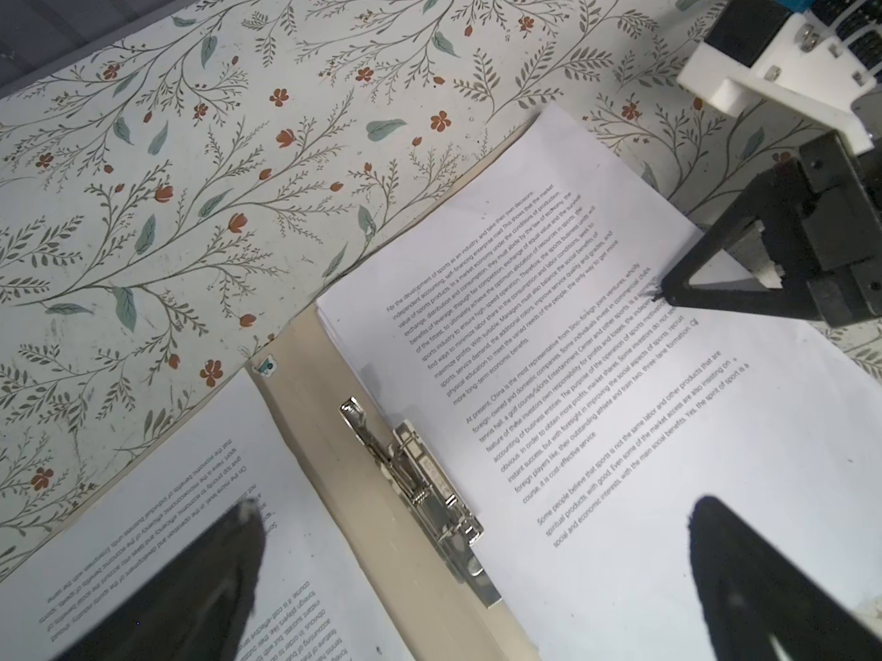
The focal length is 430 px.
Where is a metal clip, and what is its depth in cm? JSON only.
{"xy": [404, 458], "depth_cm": 26.0}
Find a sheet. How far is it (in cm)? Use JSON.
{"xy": [597, 405], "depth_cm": 25.8}
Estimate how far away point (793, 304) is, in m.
0.185
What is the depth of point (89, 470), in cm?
28.9
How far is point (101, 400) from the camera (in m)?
0.303
